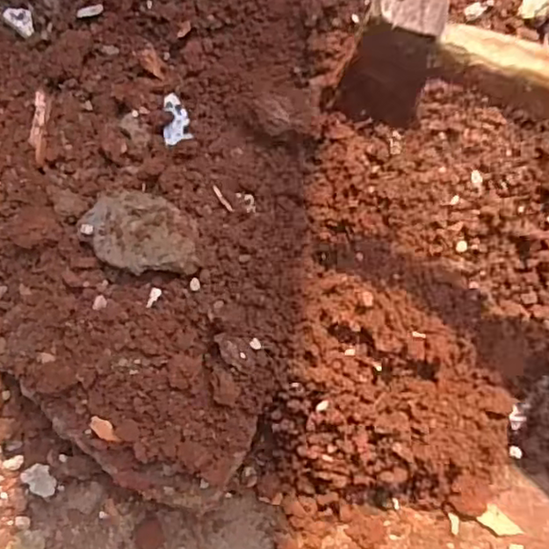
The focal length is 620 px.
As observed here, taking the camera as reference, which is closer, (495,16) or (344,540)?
(495,16)

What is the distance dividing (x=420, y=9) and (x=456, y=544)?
1.357ft

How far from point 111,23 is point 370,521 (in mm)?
465

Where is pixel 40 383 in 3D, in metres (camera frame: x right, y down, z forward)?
(-0.171, 0.080, 0.429)

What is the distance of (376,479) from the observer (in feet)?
1.540

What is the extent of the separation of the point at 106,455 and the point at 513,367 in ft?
1.023

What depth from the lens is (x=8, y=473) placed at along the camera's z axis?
0.530m

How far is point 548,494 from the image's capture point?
513mm

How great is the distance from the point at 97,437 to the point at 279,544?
192 millimetres

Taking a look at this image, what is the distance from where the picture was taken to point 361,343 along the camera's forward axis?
16.76 inches

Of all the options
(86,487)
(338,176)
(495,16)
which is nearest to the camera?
(495,16)

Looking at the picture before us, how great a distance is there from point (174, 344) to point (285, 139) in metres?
0.169

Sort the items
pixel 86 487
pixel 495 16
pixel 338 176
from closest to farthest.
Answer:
pixel 495 16 < pixel 338 176 < pixel 86 487

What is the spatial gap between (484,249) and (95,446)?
1.033 feet

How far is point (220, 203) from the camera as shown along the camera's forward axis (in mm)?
437

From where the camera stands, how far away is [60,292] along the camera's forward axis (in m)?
0.440

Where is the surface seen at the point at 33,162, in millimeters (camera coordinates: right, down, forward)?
(-187, -87, 463)

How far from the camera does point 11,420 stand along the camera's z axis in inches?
19.89

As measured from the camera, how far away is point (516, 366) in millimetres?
489

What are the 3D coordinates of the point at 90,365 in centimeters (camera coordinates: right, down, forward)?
(-13.3, 6.6, 43.0)

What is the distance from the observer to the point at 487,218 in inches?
17.72

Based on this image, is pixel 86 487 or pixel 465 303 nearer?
pixel 465 303

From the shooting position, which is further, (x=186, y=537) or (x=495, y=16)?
(x=186, y=537)
